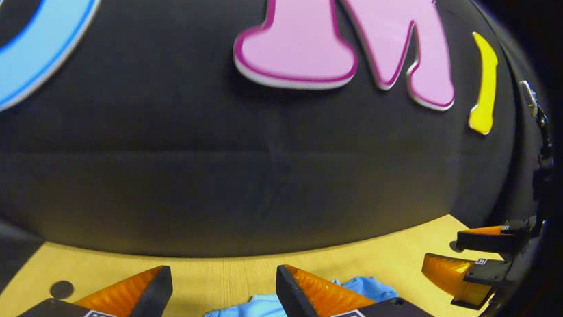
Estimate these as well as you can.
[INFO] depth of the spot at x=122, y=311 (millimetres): 54
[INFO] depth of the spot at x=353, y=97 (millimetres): 206
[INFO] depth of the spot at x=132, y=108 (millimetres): 145
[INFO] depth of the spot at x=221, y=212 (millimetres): 240
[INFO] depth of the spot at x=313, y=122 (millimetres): 206
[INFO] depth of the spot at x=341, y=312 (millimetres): 75
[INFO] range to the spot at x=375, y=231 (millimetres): 396
